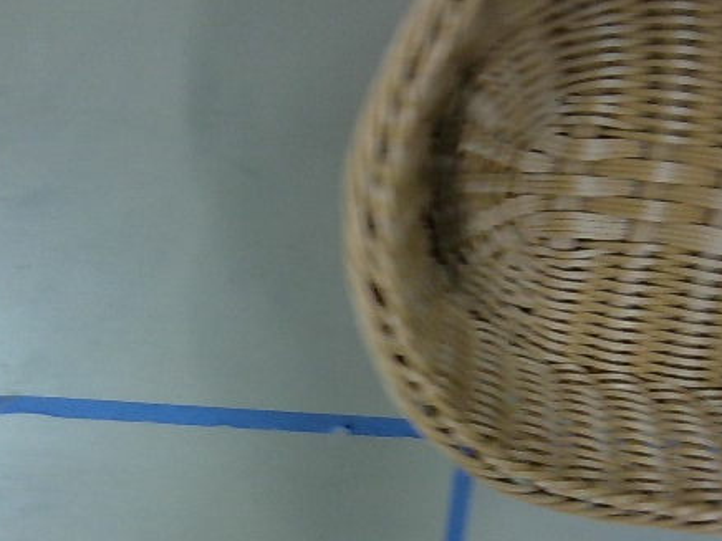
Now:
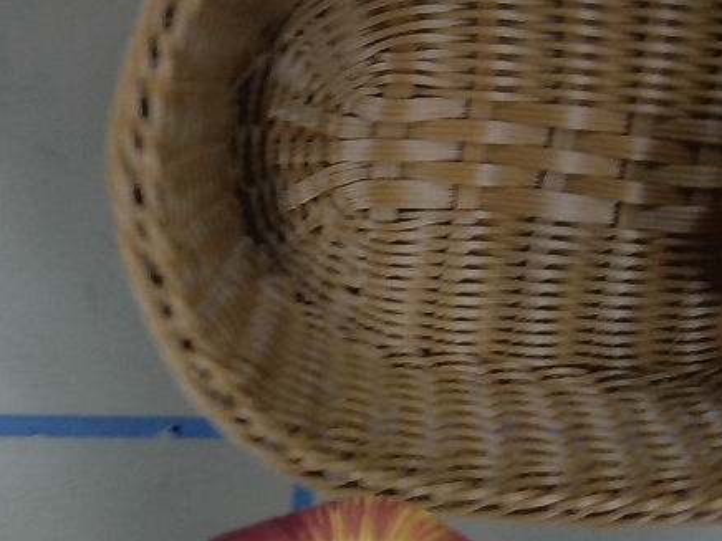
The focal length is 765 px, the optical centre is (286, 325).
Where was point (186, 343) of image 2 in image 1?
[399, 357]
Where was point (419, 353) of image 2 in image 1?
[582, 370]
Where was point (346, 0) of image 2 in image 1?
[540, 46]
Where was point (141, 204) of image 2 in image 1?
[373, 234]
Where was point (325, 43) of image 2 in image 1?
[518, 85]
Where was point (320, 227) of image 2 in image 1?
[501, 252]
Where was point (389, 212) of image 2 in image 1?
[567, 241]
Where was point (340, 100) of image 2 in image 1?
[528, 137]
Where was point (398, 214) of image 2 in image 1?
[574, 243]
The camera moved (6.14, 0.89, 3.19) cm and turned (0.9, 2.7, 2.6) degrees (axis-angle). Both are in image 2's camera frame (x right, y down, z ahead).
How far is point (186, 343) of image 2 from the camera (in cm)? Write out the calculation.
In image 1: (399, 357)
Lens distortion: small
With the camera's turn undone = (399, 357) rotated by (-0.9, -2.7, -2.6) degrees = (364, 365)
Parallax in x = 364 − 186 = 178 px
Pixels from centre = 364 − 286 = 78 px
Depth = (focal length × move right − pixels from centre × move ahead) ÷ parallax = (765 × 6.14 − 78 × 3.19) ÷ 178 = (4697.1 − 248.82) ÷ 178 = 4448.28 ÷ 178 = 25.0 cm
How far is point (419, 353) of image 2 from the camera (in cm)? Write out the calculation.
In image 1: (582, 370)
Lens distortion: small
With the camera's turn undone = (582, 370) rotated by (-0.9, -2.7, -2.6) degrees = (543, 369)
Parallax in x = 543 − 419 = 124 px
Pixels from centre = 543 − 286 = 257 px
Depth = (focal length × move right − pixels from centre × move ahead) ÷ parallax = (765 × 6.14 − 257 × 3.19) ÷ 124 = (4697.1 − 819.83) ÷ 124 = 3877.27 ÷ 124 = 31.3 cm
